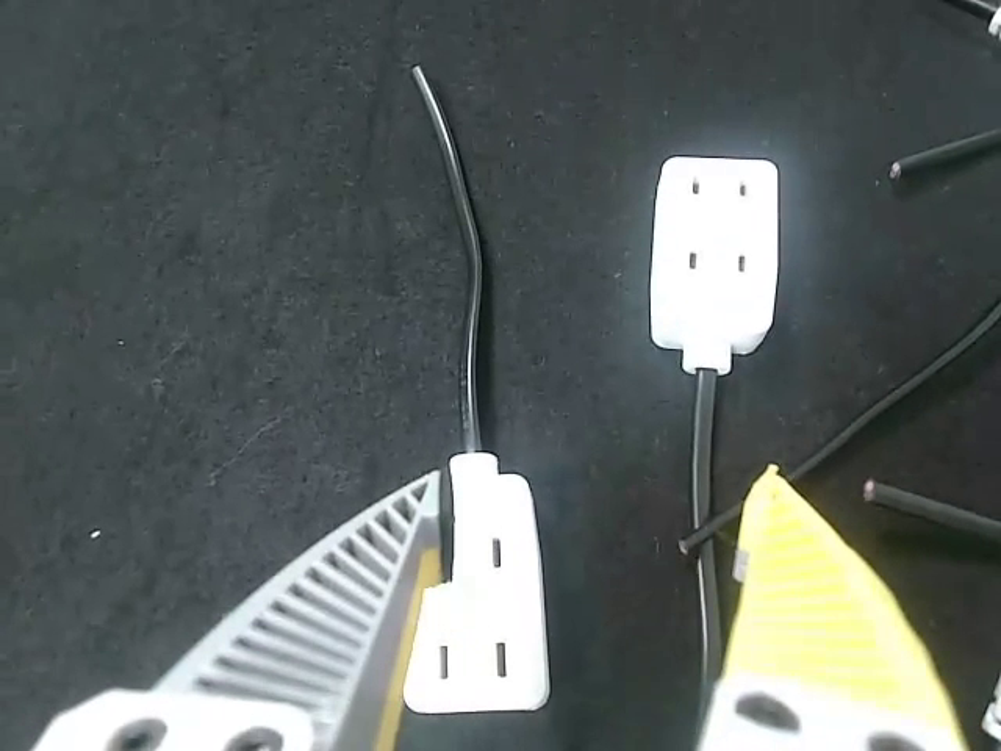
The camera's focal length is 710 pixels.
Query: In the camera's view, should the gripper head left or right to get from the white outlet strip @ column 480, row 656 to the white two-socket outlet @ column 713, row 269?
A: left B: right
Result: B
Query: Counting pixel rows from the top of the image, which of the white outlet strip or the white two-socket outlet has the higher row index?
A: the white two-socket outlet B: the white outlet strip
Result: B
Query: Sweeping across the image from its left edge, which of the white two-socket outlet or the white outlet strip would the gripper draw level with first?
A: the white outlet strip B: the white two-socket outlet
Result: A
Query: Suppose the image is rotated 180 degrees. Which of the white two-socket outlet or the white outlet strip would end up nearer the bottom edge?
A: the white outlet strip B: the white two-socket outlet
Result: B
